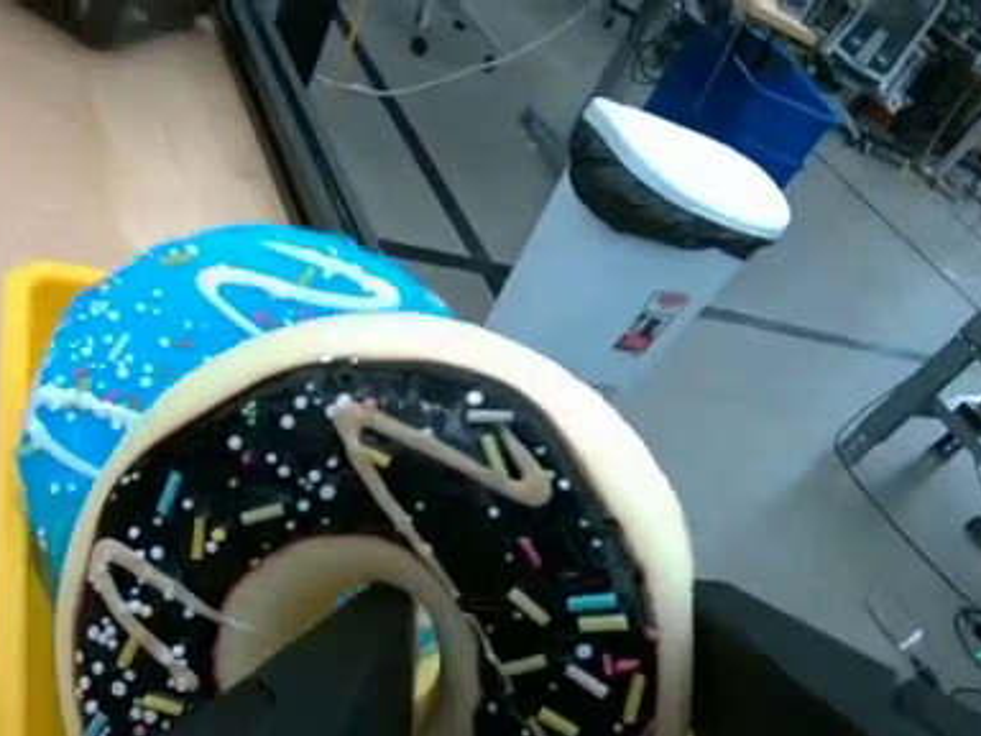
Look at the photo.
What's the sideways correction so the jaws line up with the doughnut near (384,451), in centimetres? Just about 1.9 centimetres left.
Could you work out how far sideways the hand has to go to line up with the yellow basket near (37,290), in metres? 0.088 metres left, more or less.
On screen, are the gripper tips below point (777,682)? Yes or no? No.
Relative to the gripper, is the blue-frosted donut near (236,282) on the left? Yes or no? Yes
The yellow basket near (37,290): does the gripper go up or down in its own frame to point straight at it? In gripper coordinates, pointing straight at the yellow basket near (37,290) requires the gripper to move up.
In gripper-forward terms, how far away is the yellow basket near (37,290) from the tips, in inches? Still 2.1 inches.
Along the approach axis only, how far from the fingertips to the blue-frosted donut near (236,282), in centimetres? I'd say 3.5 centimetres.
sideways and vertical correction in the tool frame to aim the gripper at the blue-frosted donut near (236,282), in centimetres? The gripper should go 4.7 centimetres left and 3.7 centimetres up.
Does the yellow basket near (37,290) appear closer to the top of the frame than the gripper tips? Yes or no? Yes.
